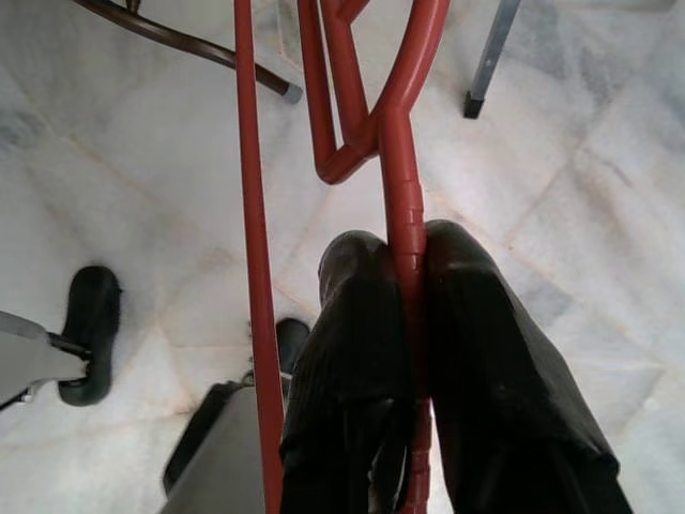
Judging by eye, pixel [54, 48] is 605 mm from the camera.
Measured from the camera, pixel [201, 335] is 614 mm away.
The estimated depth of pixel [215, 326] from the camera is 615 mm.
Comparing how far pixel [395, 108] and pixel [78, 484] are from the camera, the farther is pixel [78, 484].
From where the picture was taken, pixel [14, 57] is about 600 mm away.
The estimated depth of pixel [133, 101] from the camera is 616 mm.
